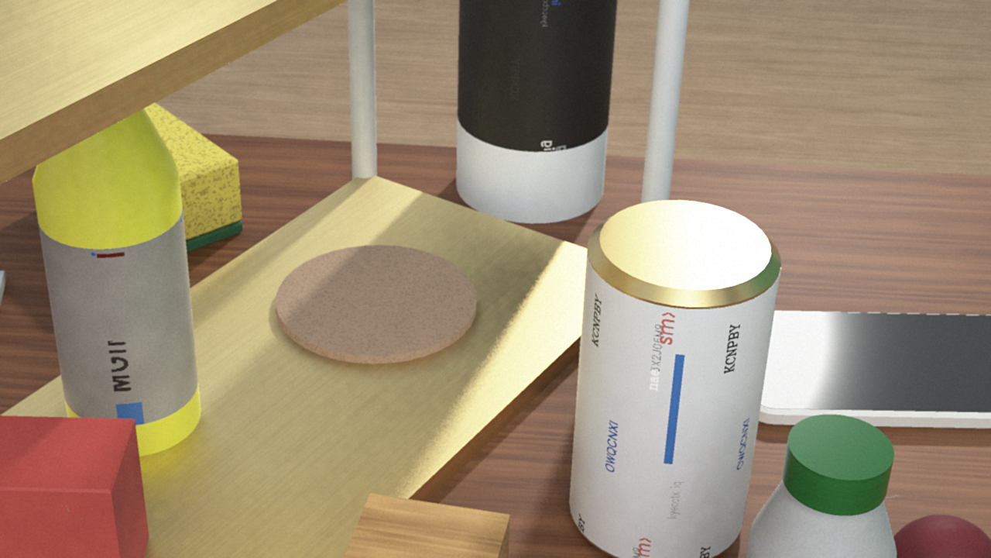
Tell me the distance between the camera and the bottle near (121, 281). (Unit: centimeters) 56.6 cm
Identify the one closer to the camera: the coaster near (376, 304) or the can near (670, 378). The can
Tell me how far into the scene the point at (610, 457) sits, measured from the camera. (Unit: centimeters) 55.7 cm
What's the range from the camera to the point at (568, 71), in centimeters? 74.4 cm
Between the point at (198, 483) and the point at (576, 309), how much farther out is the latter, in centimeters? 10.6 cm
Checking: how far is the point at (898, 515) from my camera right now, in centimeters? 60.8 cm
how far is the can near (670, 378) from the bottle near (121, 281) in real life
(Unit: centimeters) 19.9 cm
